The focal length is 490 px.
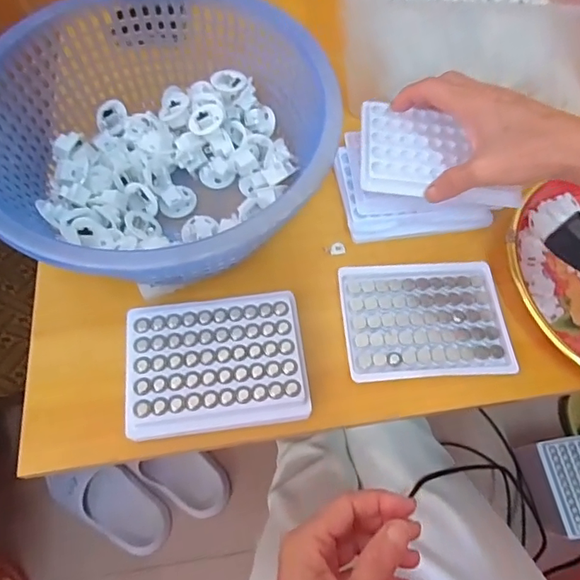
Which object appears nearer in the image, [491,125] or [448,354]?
[491,125]

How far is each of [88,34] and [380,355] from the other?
37.2 cm

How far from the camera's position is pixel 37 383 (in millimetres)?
375

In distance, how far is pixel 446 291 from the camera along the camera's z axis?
0.411 meters

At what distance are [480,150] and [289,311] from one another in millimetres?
178

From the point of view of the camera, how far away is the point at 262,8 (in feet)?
1.319

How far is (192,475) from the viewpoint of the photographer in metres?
0.787

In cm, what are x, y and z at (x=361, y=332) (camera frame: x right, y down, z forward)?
(5.7, 3.3, 39.1)

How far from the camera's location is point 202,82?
1.560 feet

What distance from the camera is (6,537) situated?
766 mm

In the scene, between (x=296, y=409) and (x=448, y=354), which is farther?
(x=448, y=354)

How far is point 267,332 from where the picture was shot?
373 millimetres

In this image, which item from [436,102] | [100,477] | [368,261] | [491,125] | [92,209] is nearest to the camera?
[491,125]

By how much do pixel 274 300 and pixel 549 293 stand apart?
23.1 cm

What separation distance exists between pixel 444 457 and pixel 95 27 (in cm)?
55.4

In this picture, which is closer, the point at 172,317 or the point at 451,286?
the point at 172,317

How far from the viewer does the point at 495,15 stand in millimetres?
487

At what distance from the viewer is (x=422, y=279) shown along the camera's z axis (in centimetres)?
41.2

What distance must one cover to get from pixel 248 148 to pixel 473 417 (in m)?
0.667

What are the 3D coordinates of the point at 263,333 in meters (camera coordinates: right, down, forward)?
(-0.020, 0.032, 0.372)

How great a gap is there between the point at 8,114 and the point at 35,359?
197 millimetres

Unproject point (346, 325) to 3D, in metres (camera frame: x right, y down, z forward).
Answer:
(0.045, 0.028, 0.394)

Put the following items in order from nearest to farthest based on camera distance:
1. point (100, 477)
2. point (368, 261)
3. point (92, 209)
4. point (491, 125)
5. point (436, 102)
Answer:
point (491, 125), point (436, 102), point (92, 209), point (368, 261), point (100, 477)
